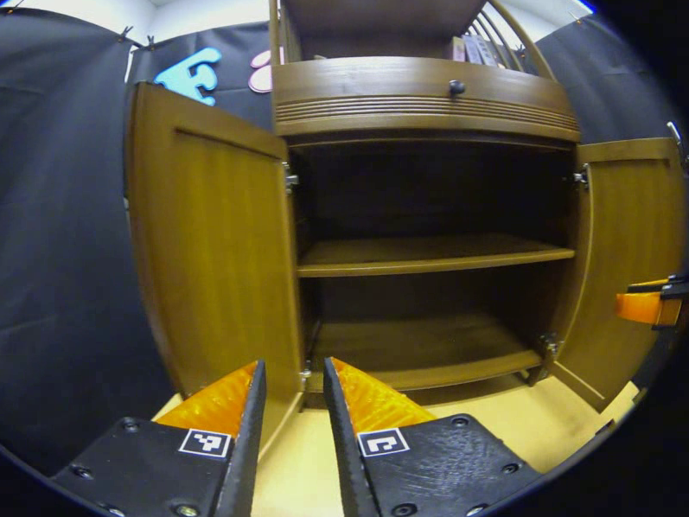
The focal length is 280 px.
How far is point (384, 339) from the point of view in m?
0.669

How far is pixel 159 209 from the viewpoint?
5.38 inches

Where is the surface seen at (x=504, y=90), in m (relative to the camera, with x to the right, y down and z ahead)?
(0.277, -0.293, 0.311)

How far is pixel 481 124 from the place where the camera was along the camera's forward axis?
327 mm

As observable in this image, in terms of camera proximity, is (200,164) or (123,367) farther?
(123,367)

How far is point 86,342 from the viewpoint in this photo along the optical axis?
0.450 metres

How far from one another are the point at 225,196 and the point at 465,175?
65.1 centimetres

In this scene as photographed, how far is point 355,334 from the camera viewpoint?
0.706 meters

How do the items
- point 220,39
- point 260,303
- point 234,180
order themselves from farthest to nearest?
1. point 220,39
2. point 260,303
3. point 234,180

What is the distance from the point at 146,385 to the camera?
621 mm

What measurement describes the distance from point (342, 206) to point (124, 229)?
639 millimetres

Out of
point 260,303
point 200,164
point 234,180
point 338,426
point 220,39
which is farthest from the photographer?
point 220,39

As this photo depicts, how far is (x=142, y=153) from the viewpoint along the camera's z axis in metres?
0.113

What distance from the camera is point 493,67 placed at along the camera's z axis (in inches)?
11.94

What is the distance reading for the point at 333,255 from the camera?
1.609 feet

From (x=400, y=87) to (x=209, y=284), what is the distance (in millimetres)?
376

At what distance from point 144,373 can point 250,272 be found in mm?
740

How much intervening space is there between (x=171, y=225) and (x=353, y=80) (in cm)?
33.9

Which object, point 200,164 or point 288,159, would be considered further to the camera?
point 288,159

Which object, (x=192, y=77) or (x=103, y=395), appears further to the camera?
(x=192, y=77)

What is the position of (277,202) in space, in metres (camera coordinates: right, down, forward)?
(-0.088, -0.083, 0.348)

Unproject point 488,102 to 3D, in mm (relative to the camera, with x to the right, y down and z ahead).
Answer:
(235, -260, 319)

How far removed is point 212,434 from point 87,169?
841mm
